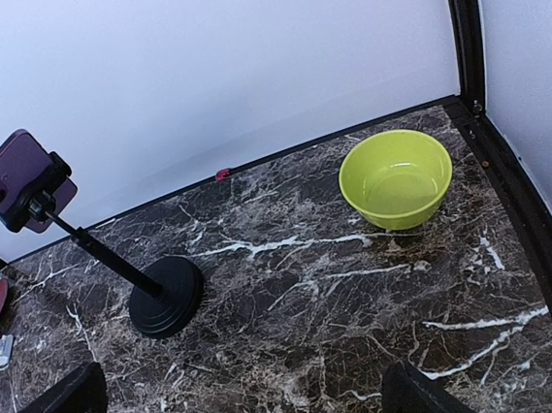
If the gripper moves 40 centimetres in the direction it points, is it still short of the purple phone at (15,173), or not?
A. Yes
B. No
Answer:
B.
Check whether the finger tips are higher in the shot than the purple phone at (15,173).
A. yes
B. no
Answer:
B.
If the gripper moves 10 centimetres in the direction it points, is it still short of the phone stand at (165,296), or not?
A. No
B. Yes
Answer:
B.
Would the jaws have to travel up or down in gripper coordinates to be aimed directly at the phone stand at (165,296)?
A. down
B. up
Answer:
A.
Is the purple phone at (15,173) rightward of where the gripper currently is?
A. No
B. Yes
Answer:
A.
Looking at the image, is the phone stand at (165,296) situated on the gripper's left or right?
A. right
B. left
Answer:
B.
